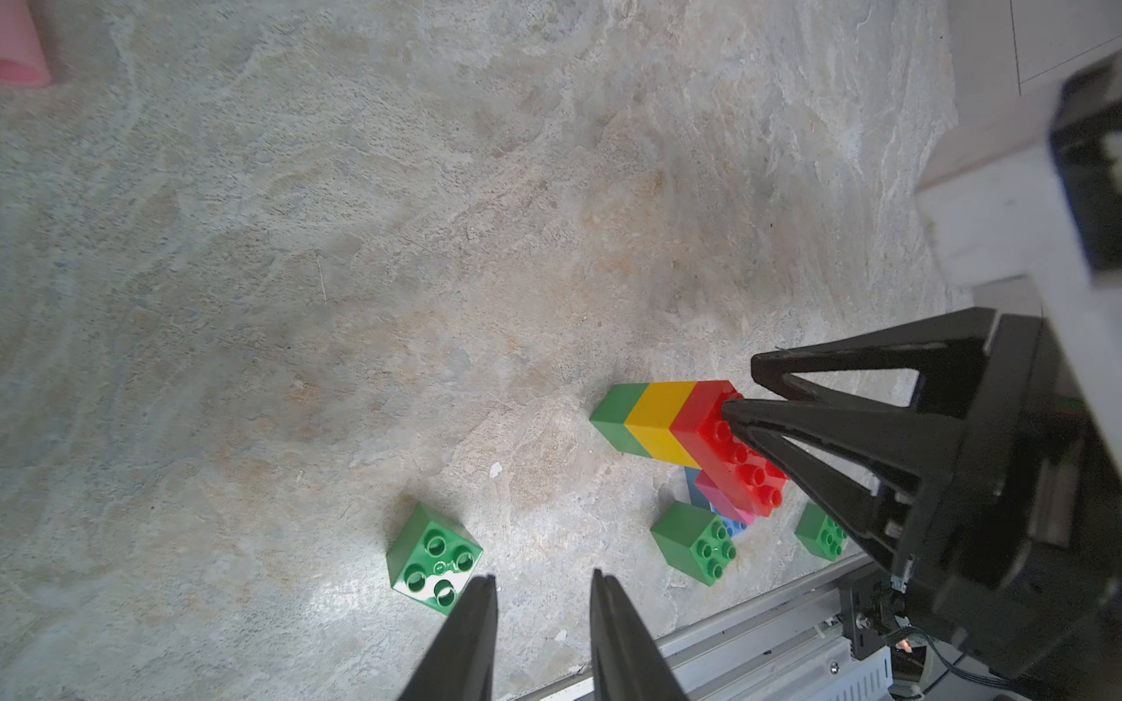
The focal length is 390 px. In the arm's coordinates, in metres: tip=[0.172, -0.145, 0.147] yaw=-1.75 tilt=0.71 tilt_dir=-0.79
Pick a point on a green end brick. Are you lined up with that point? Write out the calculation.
Green end brick: pixel (691, 534)
Where the gripper would land if lowered vertically: (437, 488)
Gap right in the picture ≈ 0.155 m
Gap up in the picture ≈ -0.035 m
Picture right, in the arm's axes = (cos(yaw), sin(yaw)) = (cos(-1.75), sin(-1.75)) = (-0.178, -0.984)
Picture up, in the arm's axes = (-sin(yaw), cos(yaw)) = (0.984, -0.178)
Move = gap right · picture right + gap up · picture up = 0.155 · (-0.178, -0.984) + (-0.035) · (0.984, -0.178) = (-0.062, -0.146) m
Goal = tip + move = (0.172, -0.145) + (-0.062, -0.146) = (0.110, -0.291) m
Length of the move = √((-0.062)² + (-0.146)²) = 0.159 m
Lined up (within 0.02 m)? 0.159 ≥ 0.02, so no
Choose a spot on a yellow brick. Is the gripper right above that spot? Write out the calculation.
Yellow brick: pixel (656, 410)
Where the gripper would land if lowered vertically: (437, 488)
Gap right in the picture ≈ 0.108 m
Gap up in the picture ≈ 0.040 m
Picture right, in the arm's axes = (cos(yaw), sin(yaw)) = (cos(-1.75), sin(-1.75)) = (-0.178, -0.984)
Picture up, in the arm's axes = (-sin(yaw), cos(yaw)) = (0.984, -0.178)
Move = gap right · picture right + gap up · picture up = 0.108 · (-0.178, -0.984) + 0.040 · (0.984, -0.178) = (0.020, -0.113) m
Goal = tip + move = (0.172, -0.145) + (0.020, -0.113) = (0.192, -0.258) m
Length of the move = √(0.020² + (-0.113)²) = 0.115 m
Lined up (within 0.02 m)? 0.115 ≥ 0.02, so no
